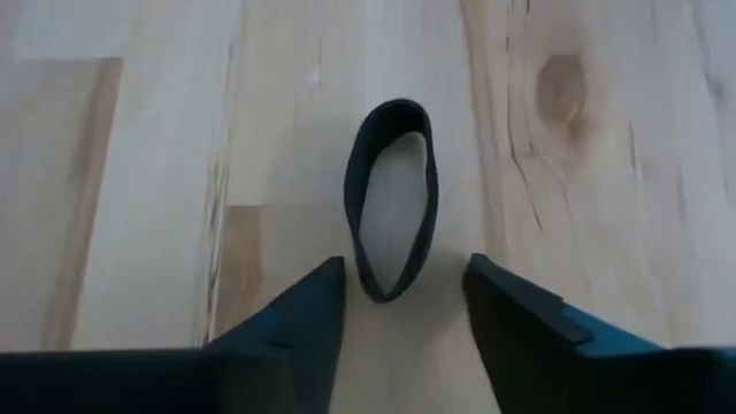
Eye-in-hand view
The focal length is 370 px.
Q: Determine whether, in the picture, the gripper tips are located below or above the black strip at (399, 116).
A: The gripper tips appear below the black strip at (399, 116) in the picture.
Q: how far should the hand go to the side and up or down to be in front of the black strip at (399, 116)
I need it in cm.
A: Move the gripper 0.3 cm to the left and 4.1 cm up.
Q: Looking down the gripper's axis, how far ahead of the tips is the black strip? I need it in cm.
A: That'd be 2.4 cm.
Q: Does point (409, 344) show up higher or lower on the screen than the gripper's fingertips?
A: Point (409, 344) is lower in the photo.
